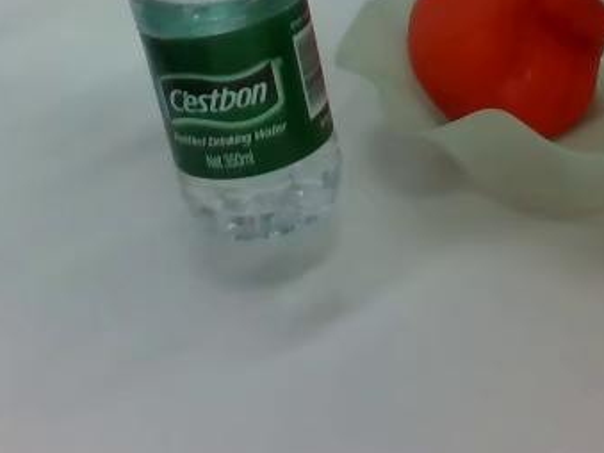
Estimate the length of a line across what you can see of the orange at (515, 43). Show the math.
Real size ~ 8.2 cm
Opposite edges: (410, 23), (599, 59)
Size in pixels = sqrt((599 - 410)**2 + (59 - 23)**2) = 192 px
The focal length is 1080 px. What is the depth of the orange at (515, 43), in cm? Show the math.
Distance from the camera = focal length * real size / size in pixels = 1080 * 8.2 / 192 = 46.1 cm
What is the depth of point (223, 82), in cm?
37.9
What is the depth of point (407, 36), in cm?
48.9
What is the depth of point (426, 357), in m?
0.370
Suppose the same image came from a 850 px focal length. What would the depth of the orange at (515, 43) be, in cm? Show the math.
Distance from the camera = focal length * real size / size in pixels = 850 * 8.2 / 192 = 36.3 cm
